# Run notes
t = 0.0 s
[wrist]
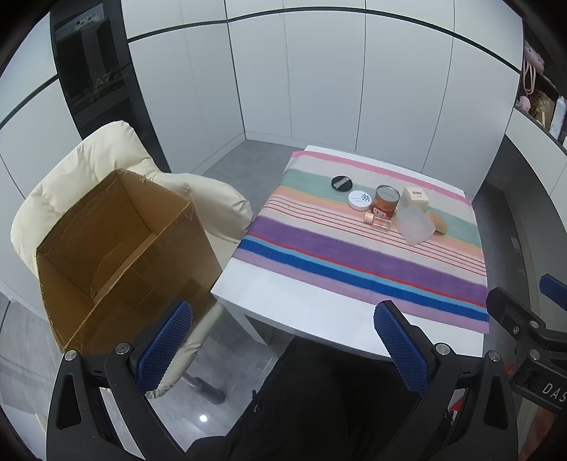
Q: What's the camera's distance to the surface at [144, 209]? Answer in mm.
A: 429 mm.
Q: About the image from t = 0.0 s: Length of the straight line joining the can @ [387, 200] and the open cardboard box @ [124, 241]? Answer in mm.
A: 631 mm.
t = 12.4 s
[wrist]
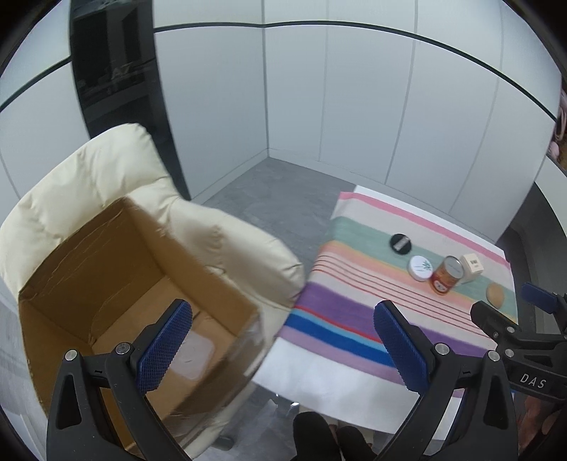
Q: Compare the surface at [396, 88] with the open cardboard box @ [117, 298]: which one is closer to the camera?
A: The open cardboard box @ [117, 298].
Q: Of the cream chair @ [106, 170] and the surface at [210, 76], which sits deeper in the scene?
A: The surface at [210, 76].
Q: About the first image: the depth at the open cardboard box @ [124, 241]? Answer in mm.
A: 457 mm.
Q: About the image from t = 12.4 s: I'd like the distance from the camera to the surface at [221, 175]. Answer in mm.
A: 1297 mm.
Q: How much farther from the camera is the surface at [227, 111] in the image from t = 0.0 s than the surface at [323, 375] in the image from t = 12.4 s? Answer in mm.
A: 1084 mm.
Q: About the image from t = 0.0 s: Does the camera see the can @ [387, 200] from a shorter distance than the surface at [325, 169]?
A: Yep.
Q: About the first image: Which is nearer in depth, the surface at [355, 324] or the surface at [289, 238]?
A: The surface at [355, 324].
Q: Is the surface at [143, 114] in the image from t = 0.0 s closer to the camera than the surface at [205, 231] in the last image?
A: Nope.
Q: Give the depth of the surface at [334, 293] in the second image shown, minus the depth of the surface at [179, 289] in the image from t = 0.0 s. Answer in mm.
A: 63 mm.
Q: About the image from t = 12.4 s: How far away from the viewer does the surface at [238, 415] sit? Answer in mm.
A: 545 mm.
